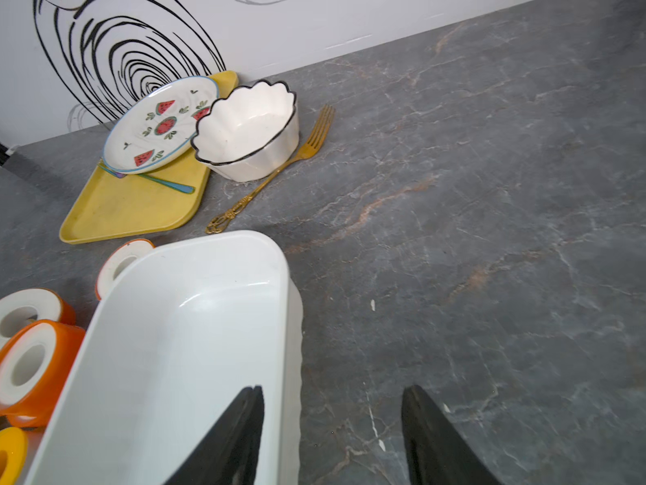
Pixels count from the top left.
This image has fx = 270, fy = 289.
| required lateral move for the yellow tray at [129, 206] | Left |
| the orange spool at [28, 372] horizontal side vs hand | Left |
| jaw tips to the yellow tray at [129, 206] forward along the gripper's pointing direction | 11.8 inches |
